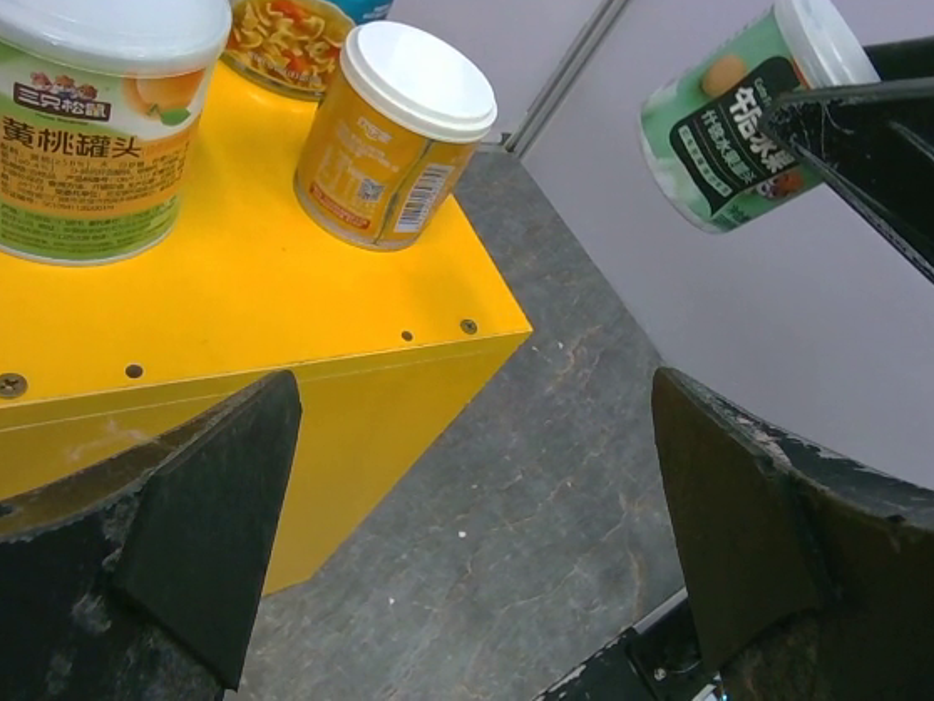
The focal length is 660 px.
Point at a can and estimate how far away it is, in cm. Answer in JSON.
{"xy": [407, 111], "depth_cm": 23.9}
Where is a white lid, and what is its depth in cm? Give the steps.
Pixel: (410, 74)
Edge pixels: (346, 39), (493, 123)
Apparent span = √((493 − 346)² + (123 − 39)²) = 169 px
Real span ≈ 6.4 cm
Depth = focal length × real span ÷ apparent span = 660 × 6.4 ÷ 169 = 25.0 cm
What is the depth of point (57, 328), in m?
0.197
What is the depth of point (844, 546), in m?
0.068
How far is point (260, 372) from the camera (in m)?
0.224
